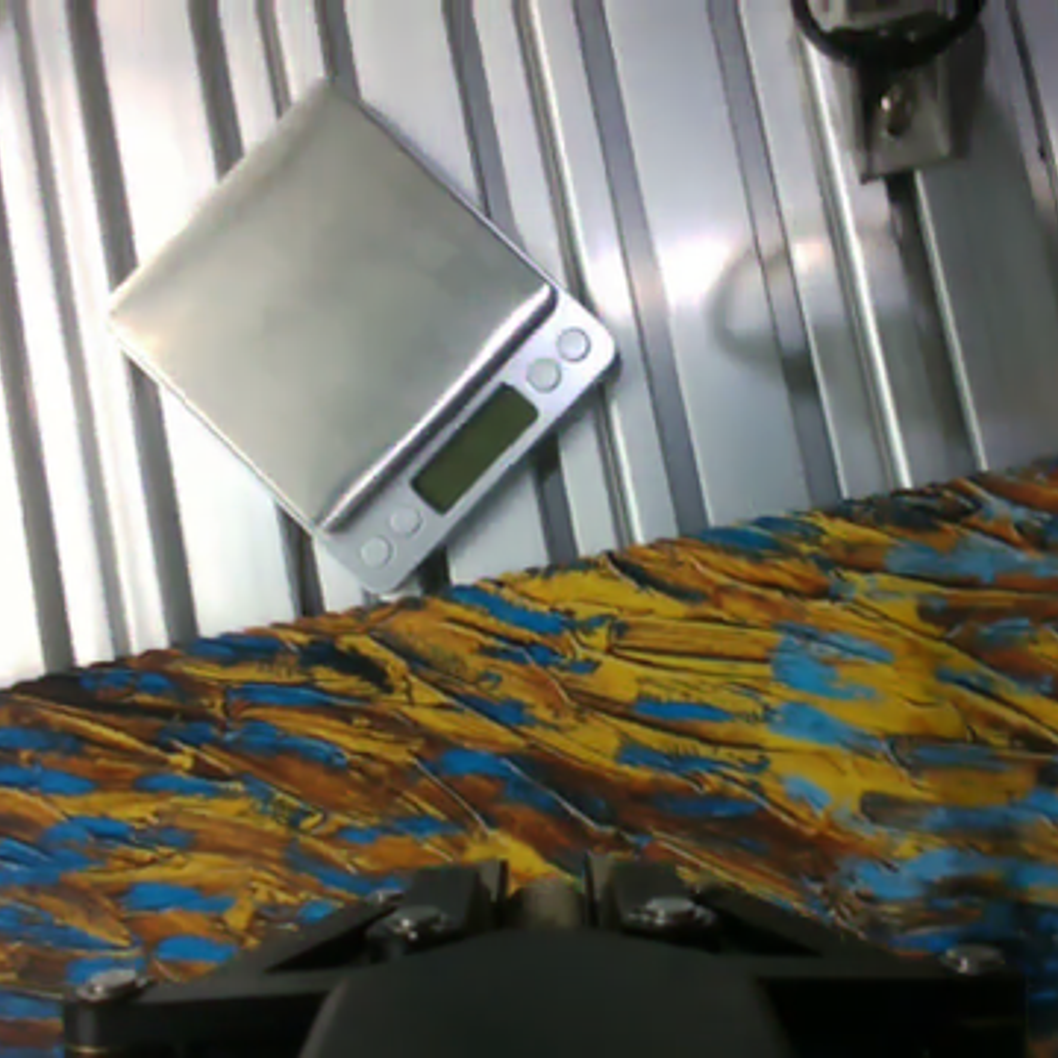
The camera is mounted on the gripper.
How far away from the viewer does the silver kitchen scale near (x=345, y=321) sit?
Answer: The camera is 389 mm from the silver kitchen scale near (x=345, y=321).
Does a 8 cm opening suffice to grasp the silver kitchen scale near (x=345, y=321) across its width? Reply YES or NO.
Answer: NO
